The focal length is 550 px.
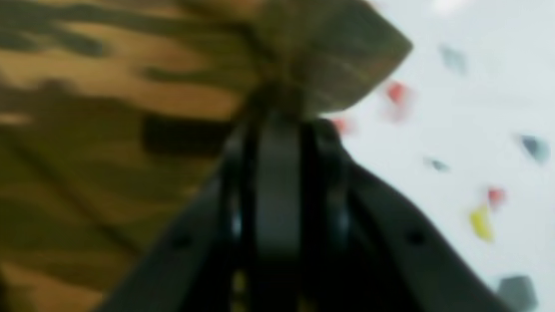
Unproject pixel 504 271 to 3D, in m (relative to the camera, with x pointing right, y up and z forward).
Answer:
(0.072, -0.036, 0.170)

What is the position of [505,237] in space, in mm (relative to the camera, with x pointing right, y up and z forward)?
(71, -25, 167)

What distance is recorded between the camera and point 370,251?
0.082m

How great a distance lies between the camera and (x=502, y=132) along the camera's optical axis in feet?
0.522

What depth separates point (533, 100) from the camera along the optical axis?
0.513 ft

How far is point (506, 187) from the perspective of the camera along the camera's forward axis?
0.163 metres

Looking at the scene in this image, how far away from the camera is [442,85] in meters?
0.157

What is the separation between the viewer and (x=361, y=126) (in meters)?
0.162

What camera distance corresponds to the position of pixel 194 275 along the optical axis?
0.075 metres

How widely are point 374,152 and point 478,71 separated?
0.037 metres

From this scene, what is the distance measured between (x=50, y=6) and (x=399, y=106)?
9.8 centimetres

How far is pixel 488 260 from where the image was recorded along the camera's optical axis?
0.169 metres

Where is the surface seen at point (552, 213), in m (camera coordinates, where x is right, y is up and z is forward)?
(0.084, -0.018, 0.164)

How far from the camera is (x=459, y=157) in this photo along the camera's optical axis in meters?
0.162
